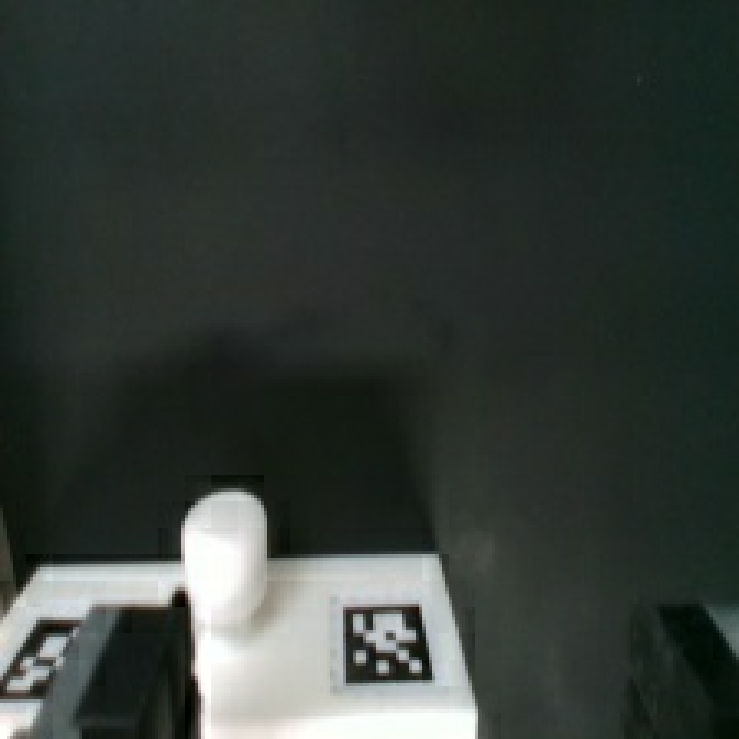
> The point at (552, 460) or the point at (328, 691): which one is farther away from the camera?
The point at (552, 460).
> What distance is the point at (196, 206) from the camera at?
Roughly 13 centimetres.
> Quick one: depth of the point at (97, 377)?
Roughly 14 centimetres.
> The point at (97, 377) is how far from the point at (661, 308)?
Roughly 15 centimetres.
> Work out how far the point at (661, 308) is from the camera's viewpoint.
Roughly 14 centimetres.
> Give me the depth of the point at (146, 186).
Roughly 13 centimetres.
